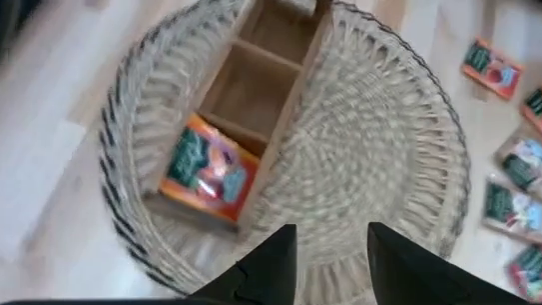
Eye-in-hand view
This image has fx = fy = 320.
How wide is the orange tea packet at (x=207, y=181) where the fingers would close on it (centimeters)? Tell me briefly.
Something like 6.3 cm.
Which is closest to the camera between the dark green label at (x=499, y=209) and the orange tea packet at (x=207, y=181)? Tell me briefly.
Closer: the orange tea packet
